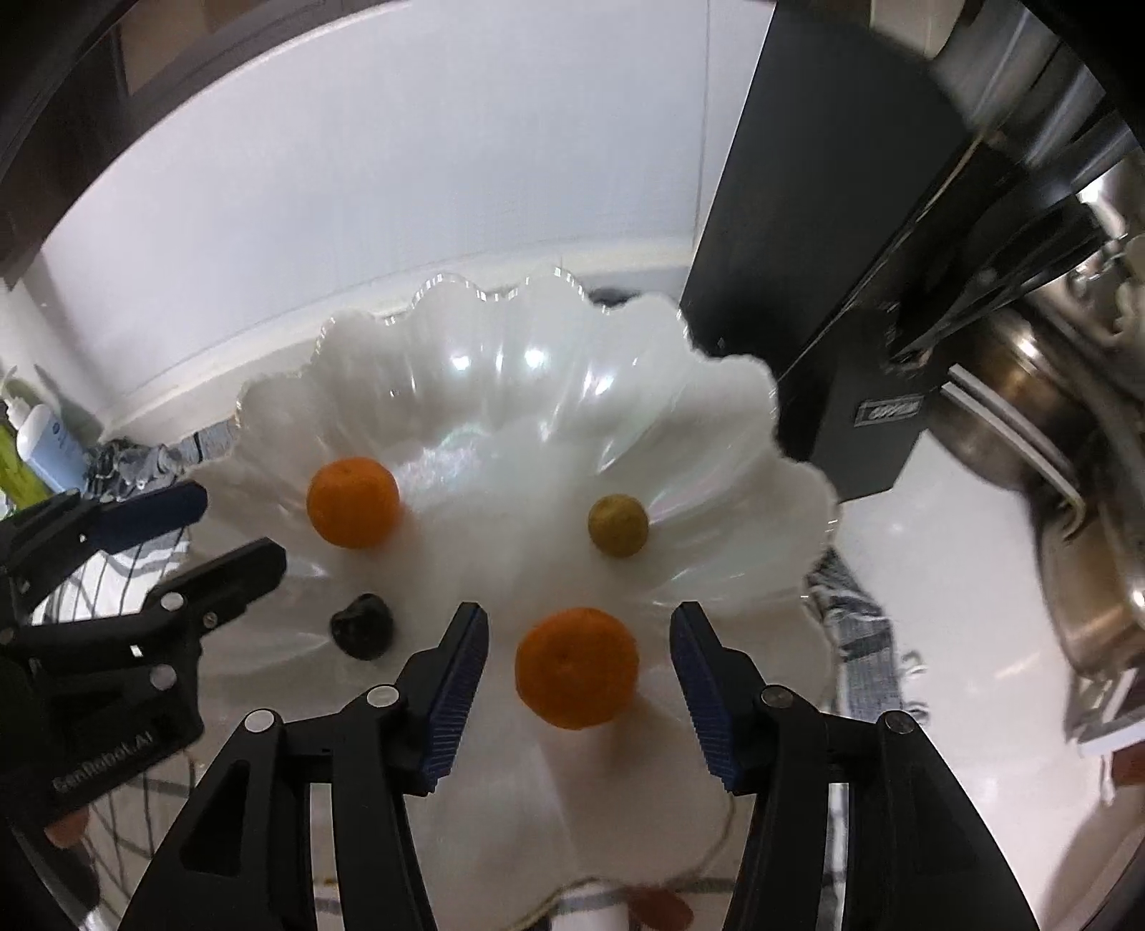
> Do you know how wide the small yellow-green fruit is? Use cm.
2.6 cm
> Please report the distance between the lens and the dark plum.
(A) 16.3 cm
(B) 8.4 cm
A
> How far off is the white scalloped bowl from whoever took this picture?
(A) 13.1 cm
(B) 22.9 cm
B
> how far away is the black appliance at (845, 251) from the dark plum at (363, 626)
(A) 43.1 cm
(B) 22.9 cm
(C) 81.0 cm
B
